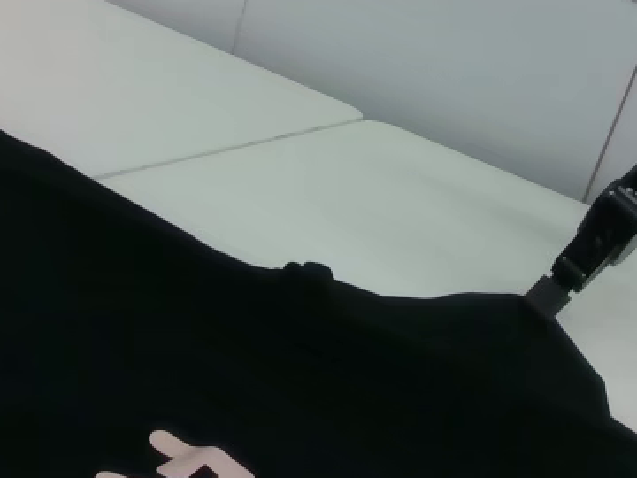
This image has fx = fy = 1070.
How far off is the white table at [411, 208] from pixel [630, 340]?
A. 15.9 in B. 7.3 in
B
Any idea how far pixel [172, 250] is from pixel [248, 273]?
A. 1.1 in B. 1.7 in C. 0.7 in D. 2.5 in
B
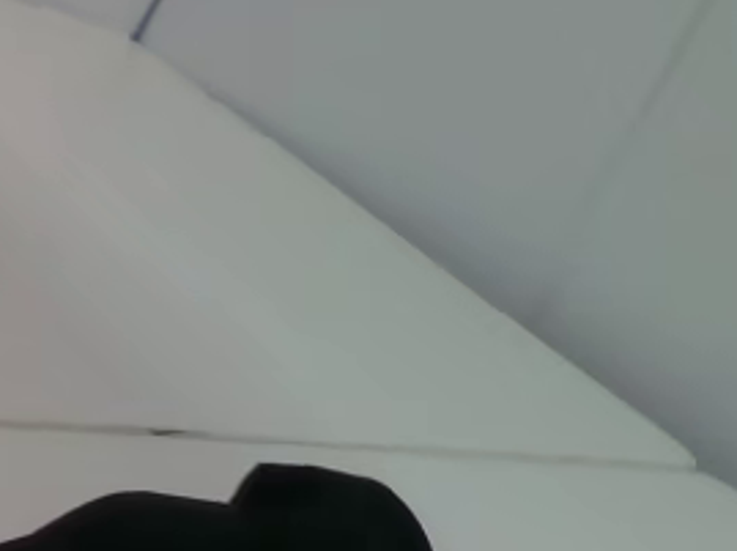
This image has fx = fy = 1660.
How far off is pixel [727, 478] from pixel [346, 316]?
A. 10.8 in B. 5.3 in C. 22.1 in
A
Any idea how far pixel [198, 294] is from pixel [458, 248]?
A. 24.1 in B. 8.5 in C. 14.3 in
C
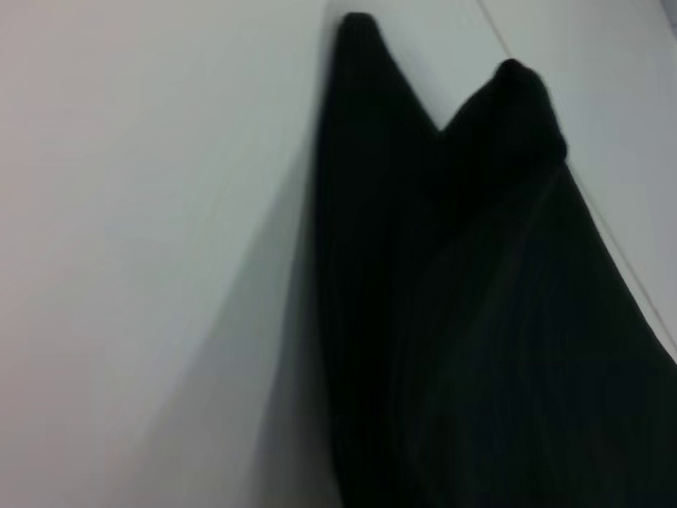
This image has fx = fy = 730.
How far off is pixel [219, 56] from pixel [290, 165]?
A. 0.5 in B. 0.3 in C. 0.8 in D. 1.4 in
D
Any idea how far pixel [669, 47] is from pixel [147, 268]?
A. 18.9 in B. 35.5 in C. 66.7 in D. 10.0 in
B
